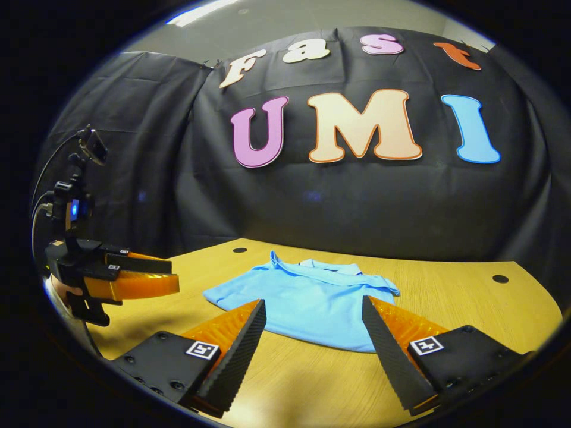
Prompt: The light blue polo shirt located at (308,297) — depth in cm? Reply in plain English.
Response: 34.6 cm, roughly.

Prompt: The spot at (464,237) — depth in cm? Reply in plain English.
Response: 38.6 cm, roughly.

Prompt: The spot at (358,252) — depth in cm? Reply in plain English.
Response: 58.5 cm, roughly.

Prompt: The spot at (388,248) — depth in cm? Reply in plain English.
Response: 52.9 cm, roughly.

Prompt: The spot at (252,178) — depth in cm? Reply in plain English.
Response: 73.6 cm, roughly.

